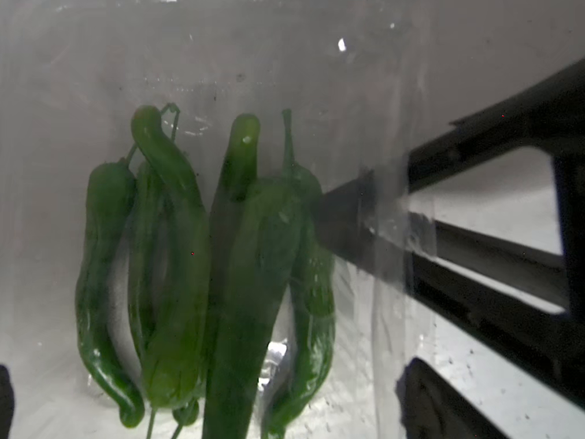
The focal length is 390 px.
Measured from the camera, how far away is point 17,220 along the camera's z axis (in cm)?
15.5

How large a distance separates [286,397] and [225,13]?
0.15 m

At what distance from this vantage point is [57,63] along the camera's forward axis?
0.15 meters

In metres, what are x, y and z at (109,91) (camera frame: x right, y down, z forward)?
(-0.082, -0.054, 0.158)

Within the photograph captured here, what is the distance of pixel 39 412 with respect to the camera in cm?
16.3

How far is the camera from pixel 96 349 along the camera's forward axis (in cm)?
14.6

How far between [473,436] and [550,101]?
6.0 cm

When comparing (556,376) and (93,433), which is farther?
(93,433)

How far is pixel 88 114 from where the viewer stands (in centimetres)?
15.7

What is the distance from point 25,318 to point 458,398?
16.4 centimetres

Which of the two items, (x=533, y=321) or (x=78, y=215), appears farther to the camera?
(x=78, y=215)

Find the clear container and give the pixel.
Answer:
[64,63]

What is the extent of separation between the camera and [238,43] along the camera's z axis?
163 mm

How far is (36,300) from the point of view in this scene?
15.9 cm

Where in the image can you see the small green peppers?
(185, 255)

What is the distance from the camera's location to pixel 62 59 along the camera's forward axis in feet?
0.50

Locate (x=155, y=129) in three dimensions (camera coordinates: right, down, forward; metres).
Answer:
(-0.055, -0.033, 0.146)

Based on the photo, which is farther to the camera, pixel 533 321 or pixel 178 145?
pixel 178 145

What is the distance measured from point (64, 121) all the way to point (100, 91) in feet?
0.07
